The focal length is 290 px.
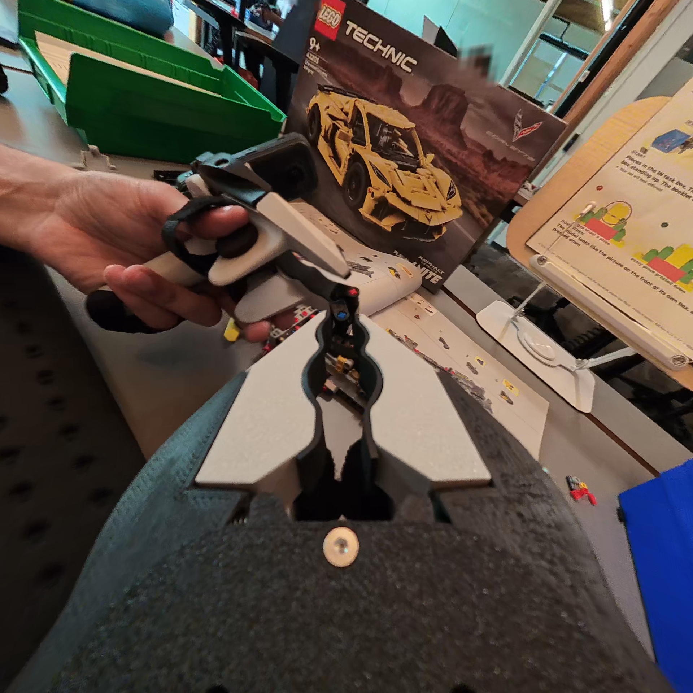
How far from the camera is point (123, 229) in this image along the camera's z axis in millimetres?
181

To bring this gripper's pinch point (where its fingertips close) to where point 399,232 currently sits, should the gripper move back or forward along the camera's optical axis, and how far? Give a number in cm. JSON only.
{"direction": "forward", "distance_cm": 33.6}

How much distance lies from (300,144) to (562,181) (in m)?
0.38

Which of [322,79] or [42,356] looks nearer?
[42,356]

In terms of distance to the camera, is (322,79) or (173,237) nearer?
(173,237)

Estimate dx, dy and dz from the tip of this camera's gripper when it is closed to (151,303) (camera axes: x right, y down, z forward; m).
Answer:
(-0.120, -0.011, 0.028)

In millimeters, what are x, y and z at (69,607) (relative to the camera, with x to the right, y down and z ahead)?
(-45, 42, 47)

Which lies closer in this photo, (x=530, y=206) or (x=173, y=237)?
(x=173, y=237)

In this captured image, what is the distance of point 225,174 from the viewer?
16.4cm

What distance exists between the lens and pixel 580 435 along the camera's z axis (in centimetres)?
40.5

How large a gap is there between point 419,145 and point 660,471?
591 mm

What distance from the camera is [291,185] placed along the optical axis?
25.0cm

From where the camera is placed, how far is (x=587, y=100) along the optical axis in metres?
1.79

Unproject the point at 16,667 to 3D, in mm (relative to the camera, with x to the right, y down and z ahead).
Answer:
(-125, 122, 110)

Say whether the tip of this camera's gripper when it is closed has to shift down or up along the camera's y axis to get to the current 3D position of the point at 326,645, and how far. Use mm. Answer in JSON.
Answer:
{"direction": "down", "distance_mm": 56}

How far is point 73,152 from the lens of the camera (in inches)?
14.30

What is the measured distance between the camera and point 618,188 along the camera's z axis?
14.77 inches

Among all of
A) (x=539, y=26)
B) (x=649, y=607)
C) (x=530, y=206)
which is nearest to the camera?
(x=649, y=607)

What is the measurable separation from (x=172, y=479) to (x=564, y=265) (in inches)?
19.58

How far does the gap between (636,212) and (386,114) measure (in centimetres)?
35.7

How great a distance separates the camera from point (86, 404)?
0.578 feet

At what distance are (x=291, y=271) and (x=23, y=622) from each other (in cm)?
20.1

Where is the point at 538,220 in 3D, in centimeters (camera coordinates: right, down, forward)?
(27.5, -18.0, 41.7)

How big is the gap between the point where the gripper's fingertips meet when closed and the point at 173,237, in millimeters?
102

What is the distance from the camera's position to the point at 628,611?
0.25 metres

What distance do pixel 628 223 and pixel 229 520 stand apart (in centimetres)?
53.1

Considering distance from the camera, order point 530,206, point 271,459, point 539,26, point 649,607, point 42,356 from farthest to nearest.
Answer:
point 539,26 → point 530,206 → point 649,607 → point 42,356 → point 271,459
